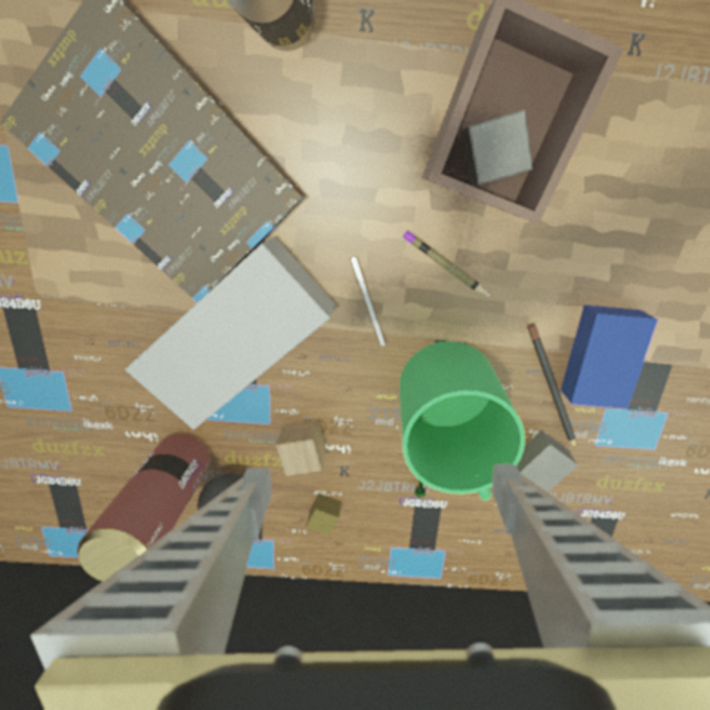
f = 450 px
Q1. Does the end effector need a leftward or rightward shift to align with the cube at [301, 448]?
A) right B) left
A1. B) left

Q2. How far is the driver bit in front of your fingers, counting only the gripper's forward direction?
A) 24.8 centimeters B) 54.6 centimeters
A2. A) 24.8 centimeters

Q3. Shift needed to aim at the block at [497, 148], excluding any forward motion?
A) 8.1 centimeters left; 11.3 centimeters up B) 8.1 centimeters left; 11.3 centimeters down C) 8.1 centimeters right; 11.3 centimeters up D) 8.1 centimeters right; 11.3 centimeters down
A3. C) 8.1 centimeters right; 11.3 centimeters up

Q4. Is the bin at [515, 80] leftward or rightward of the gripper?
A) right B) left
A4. A) right

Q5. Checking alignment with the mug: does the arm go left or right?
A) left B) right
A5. B) right

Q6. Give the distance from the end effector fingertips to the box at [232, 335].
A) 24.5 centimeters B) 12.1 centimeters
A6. A) 24.5 centimeters

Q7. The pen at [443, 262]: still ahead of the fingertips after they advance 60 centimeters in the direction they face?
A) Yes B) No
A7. B) No

